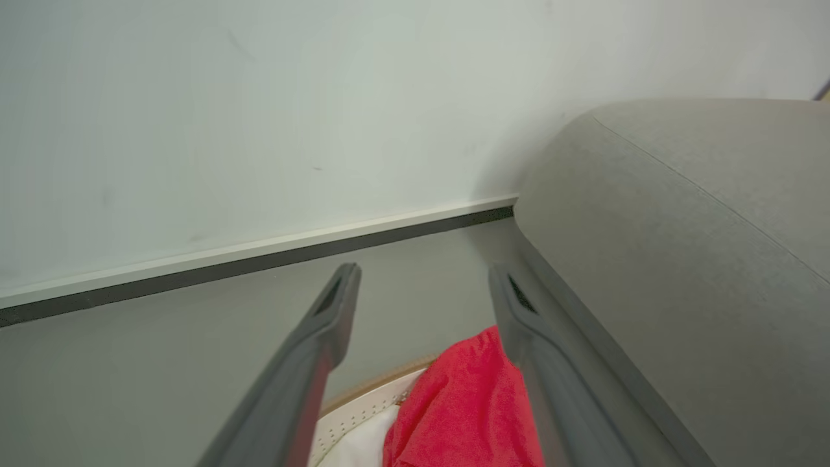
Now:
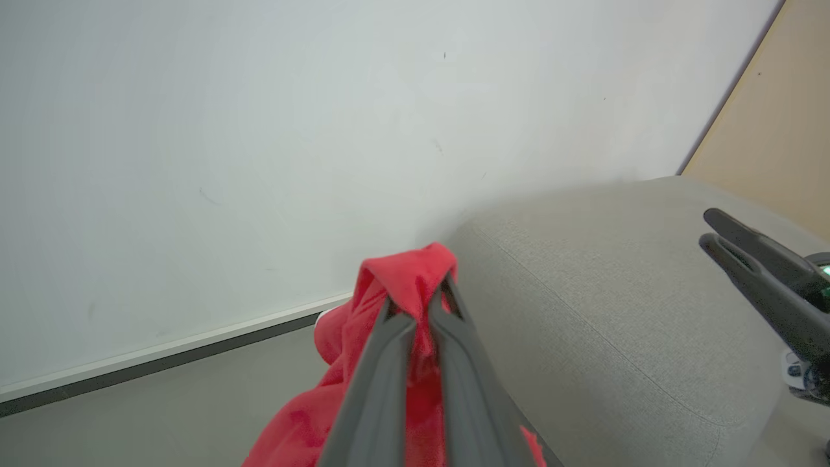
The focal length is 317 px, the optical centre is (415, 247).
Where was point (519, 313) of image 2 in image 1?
[664, 238]
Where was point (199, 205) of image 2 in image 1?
[225, 59]
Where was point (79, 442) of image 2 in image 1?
[101, 355]
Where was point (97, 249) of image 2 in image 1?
[98, 113]
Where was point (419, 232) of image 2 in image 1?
[501, 139]
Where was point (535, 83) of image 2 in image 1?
out of view
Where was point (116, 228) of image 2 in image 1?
[119, 84]
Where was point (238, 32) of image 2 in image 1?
out of view
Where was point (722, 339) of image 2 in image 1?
out of view
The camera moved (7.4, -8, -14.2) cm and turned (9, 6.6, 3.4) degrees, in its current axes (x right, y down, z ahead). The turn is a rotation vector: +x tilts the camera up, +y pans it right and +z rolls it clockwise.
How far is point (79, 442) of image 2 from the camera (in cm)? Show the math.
Same point in image 1: (101, 355)
Lens distortion: too large to triangulate
Estimated depth ≈ 50.1 cm
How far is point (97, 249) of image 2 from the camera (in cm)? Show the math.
Same point in image 1: (98, 113)
Lens distortion: too large to triangulate
Estimated depth ≈ 45.6 cm
